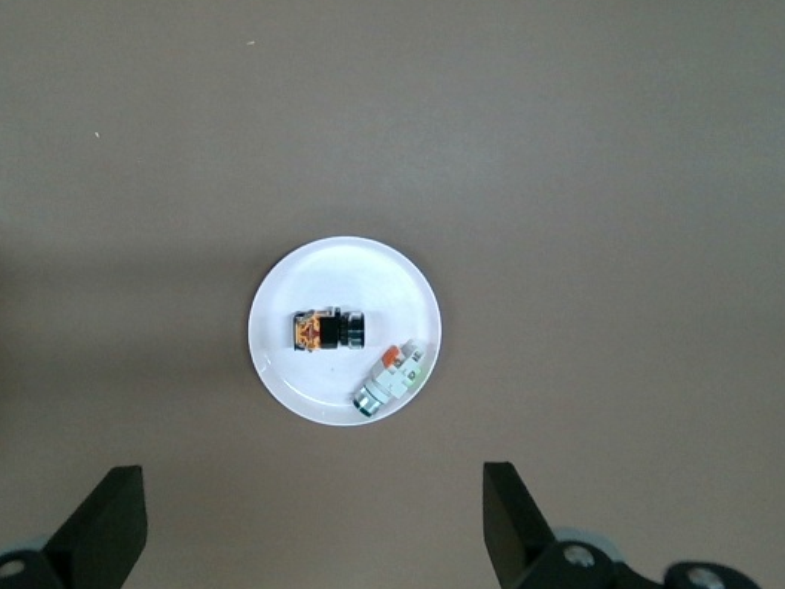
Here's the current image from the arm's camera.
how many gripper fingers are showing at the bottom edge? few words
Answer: two fingers
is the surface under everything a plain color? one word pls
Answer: Yes
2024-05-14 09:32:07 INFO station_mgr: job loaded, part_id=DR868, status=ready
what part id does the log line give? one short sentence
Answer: The part id is DR868.
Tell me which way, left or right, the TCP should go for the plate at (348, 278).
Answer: Right.
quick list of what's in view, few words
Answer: white plate, two small switch-like parts, black gripper fingers
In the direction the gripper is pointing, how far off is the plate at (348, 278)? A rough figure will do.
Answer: Approx. 40 cm.
